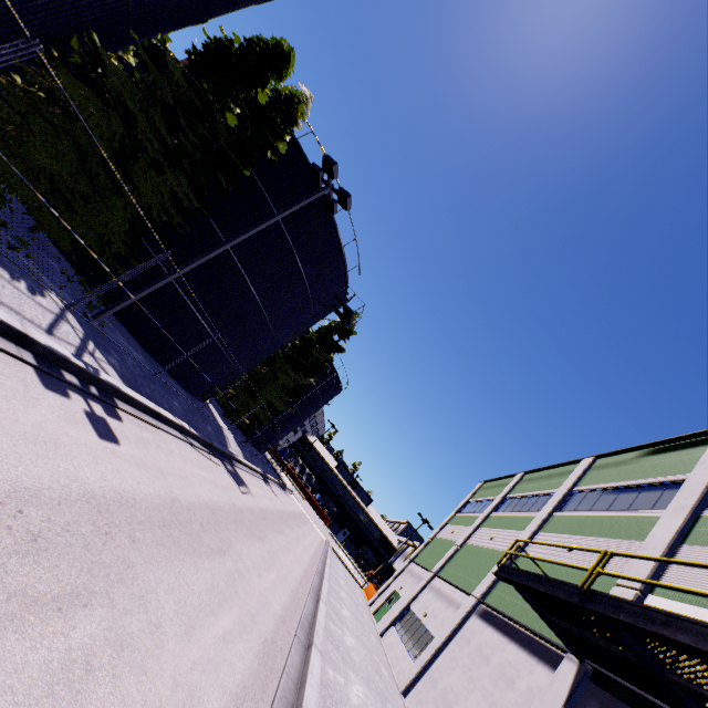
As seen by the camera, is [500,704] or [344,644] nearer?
[500,704]

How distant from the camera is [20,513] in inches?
143

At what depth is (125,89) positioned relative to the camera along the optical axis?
9.82m

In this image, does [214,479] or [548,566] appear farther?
[548,566]

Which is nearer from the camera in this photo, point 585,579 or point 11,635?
point 11,635

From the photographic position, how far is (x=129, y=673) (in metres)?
3.48

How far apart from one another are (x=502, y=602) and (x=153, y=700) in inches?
632

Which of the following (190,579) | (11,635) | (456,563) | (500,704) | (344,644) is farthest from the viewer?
(456,563)

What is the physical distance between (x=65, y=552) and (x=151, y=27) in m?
14.4

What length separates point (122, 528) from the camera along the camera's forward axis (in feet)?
16.7

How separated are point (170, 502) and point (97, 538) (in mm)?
3064

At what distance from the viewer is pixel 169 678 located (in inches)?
154

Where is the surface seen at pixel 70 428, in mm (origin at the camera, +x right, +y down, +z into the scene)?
(-4596, 1210, 5734)

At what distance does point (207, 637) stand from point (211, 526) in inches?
149

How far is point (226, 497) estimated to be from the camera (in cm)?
1202

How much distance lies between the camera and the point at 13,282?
790 cm

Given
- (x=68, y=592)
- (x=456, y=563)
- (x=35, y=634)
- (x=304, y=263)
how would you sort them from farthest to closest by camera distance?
(x=456, y=563) > (x=304, y=263) > (x=68, y=592) > (x=35, y=634)

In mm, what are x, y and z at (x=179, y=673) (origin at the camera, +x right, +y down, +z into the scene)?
(-2023, 3705, 4109)

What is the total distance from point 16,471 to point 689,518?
53.0ft

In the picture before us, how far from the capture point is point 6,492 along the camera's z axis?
364cm

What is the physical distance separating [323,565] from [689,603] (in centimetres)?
1829

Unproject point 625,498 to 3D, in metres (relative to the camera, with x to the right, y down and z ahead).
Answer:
(11.35, 6.03, 14.80)

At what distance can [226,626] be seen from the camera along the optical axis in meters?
5.85
